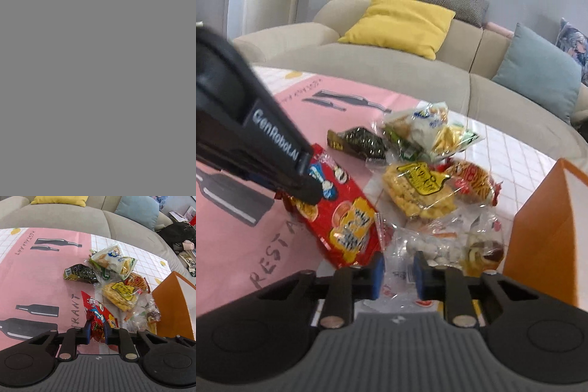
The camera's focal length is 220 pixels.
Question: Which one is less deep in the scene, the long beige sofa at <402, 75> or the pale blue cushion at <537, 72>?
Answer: long beige sofa

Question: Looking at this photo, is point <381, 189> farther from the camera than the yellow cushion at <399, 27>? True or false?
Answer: False.

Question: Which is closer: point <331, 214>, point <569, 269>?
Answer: point <569, 269>

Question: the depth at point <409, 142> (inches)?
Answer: 11.8

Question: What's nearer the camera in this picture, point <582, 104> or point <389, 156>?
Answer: point <389, 156>

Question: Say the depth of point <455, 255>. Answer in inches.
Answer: 7.8

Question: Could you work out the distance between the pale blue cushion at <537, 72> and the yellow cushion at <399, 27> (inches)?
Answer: 26.3

